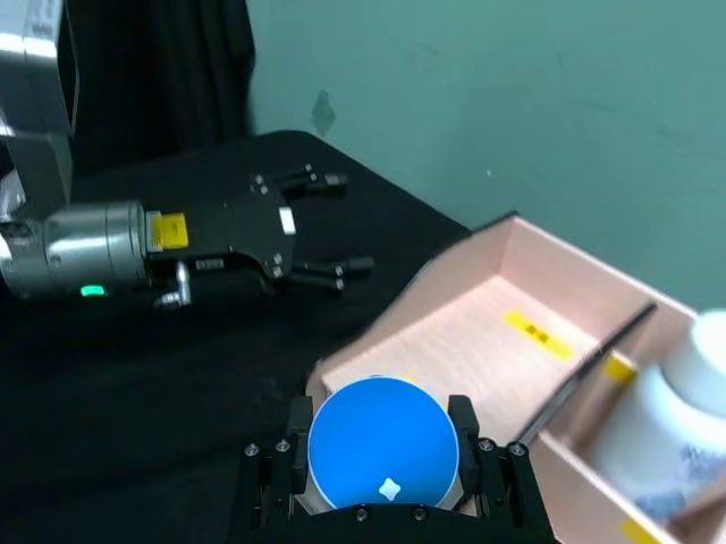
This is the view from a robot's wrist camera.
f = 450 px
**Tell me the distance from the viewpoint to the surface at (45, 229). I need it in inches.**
10.2 in

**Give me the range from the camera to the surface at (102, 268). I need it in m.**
0.270 m

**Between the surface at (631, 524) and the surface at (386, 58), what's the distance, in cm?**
54.8 cm

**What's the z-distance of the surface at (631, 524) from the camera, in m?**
0.196 m

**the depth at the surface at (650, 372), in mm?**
188 mm

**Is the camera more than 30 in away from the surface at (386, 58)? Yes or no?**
no

